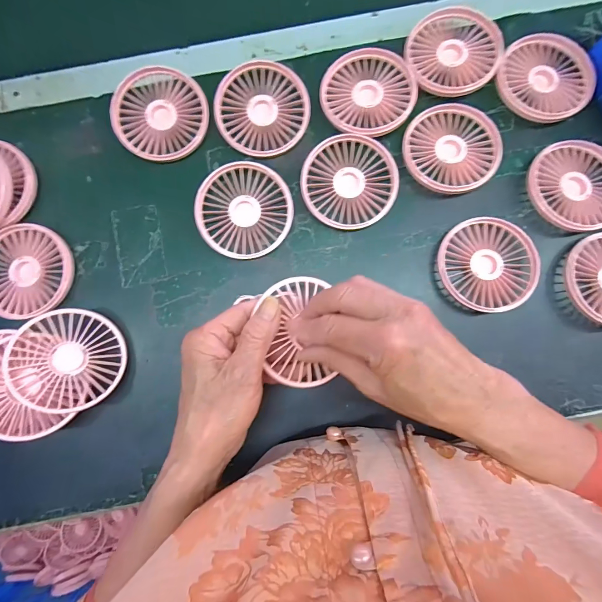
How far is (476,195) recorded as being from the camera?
344 millimetres

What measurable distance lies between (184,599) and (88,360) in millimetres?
208

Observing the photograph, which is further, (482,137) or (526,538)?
(482,137)

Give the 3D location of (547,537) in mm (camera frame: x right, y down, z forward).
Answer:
(120, 115, 172)

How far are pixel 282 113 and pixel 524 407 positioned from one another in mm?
322

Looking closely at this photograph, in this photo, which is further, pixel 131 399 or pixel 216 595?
pixel 131 399

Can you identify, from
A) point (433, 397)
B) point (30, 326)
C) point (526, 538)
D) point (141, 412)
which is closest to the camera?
point (526, 538)

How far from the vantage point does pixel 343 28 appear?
1.204ft

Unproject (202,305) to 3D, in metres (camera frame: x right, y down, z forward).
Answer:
(-0.094, 0.004, 0.339)

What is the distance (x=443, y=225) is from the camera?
34.3cm

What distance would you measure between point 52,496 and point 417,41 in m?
0.56

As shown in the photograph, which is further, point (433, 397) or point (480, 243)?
point (480, 243)

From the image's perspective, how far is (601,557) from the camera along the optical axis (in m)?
0.16

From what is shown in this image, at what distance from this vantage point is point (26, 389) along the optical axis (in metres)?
0.29

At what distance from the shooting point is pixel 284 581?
173 mm

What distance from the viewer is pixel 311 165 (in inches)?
13.39

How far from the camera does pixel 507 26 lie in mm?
358

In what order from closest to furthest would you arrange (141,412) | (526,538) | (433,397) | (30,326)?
(526,538), (433,397), (30,326), (141,412)

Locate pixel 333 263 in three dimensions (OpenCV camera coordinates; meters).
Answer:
(0.032, -0.037, 0.342)

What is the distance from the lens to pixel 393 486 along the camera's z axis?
203mm

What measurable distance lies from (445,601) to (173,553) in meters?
0.14

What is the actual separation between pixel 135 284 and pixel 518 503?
1.106 feet

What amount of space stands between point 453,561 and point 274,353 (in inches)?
6.53
